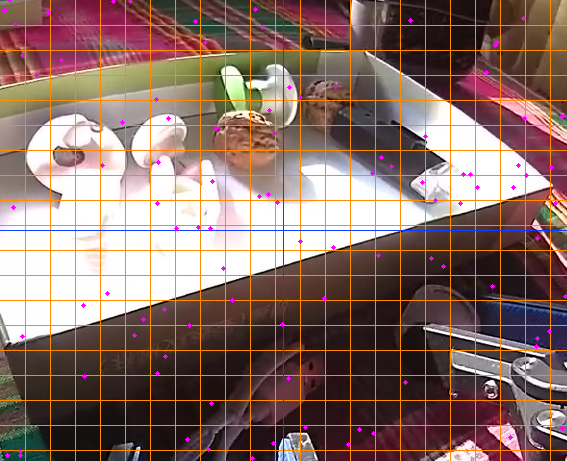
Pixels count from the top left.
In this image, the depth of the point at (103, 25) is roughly 0.380 m.
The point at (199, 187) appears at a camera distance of 0.200 m.
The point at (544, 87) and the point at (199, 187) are 0.938 m apart.
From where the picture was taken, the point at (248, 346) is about 0.154 m away.
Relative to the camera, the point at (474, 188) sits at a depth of 0.267 m.
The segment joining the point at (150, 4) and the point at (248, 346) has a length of 0.396 m.
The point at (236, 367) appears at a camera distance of 0.154 m.
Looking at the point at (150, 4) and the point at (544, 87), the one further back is the point at (544, 87).
